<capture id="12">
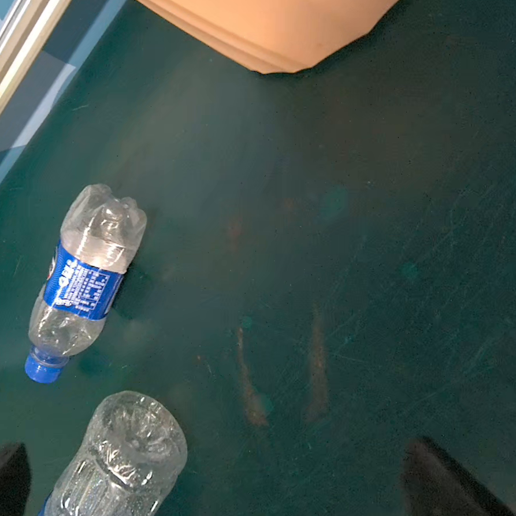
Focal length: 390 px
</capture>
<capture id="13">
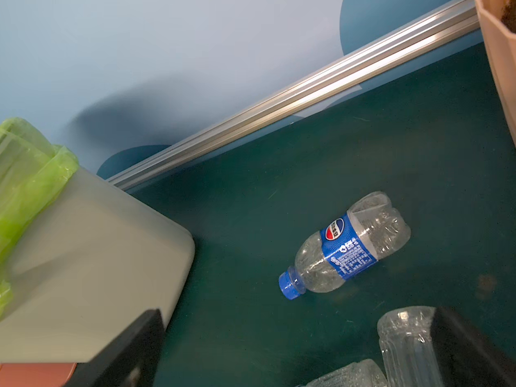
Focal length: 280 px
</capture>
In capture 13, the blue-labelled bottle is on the right.
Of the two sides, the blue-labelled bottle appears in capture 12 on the left.
